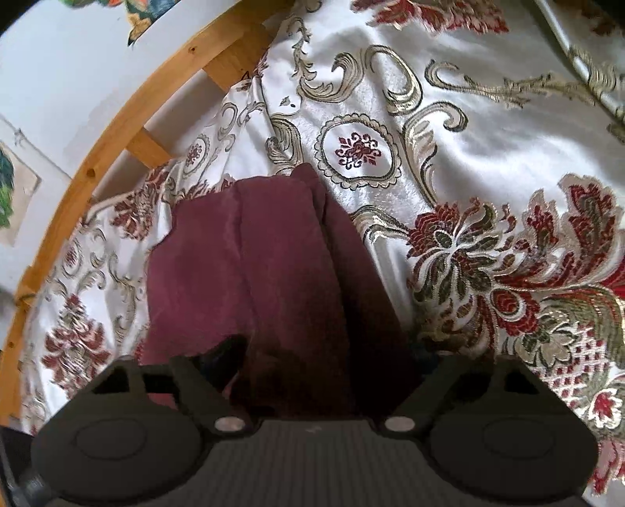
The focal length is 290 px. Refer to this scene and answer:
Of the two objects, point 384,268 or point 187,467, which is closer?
point 187,467

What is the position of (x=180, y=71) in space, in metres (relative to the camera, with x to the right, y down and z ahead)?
(-0.215, -0.316, 0.343)

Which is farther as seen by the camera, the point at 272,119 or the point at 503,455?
the point at 272,119

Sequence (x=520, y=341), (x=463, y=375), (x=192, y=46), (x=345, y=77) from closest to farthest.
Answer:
(x=463, y=375), (x=520, y=341), (x=345, y=77), (x=192, y=46)

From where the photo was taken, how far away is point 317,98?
0.242m

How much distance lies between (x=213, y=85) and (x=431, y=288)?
18.36 inches

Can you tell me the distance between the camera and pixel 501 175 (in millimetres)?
129

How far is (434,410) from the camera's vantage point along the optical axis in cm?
6.3

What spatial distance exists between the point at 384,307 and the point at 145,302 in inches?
12.78

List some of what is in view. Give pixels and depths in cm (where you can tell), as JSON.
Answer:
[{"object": "white floral brocade bedspread", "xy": [449, 164], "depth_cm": 15.5}, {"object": "dark maroon cloth garment", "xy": [265, 273]}, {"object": "curved wooden bed rail", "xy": [116, 129], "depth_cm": 36.8}]

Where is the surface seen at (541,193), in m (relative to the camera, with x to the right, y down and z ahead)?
(0.114, -0.039, 0.110)

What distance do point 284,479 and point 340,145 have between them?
232 mm

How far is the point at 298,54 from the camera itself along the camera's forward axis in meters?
0.256

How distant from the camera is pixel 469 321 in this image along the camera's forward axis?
130 mm

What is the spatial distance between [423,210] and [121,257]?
18.63 inches

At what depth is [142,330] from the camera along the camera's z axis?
318 mm

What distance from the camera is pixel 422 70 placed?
0.166m

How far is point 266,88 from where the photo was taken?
0.291m
